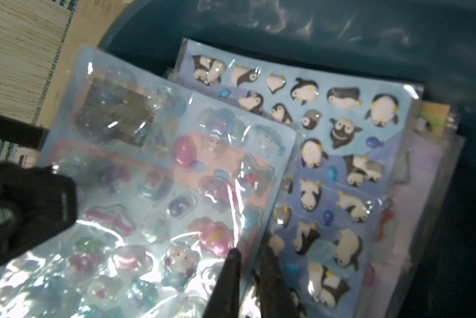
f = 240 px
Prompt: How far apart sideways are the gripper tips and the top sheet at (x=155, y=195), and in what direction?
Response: 4.4 centimetres left

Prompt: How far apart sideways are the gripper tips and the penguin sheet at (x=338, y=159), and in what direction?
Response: 3.1 centimetres right

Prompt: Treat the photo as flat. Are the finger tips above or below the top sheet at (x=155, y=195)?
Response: below

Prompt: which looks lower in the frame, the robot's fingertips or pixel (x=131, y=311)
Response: pixel (x=131, y=311)

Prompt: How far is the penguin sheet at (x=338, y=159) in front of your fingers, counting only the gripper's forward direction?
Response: 1.1 centimetres

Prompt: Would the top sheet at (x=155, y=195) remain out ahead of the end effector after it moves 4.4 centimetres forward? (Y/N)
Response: N

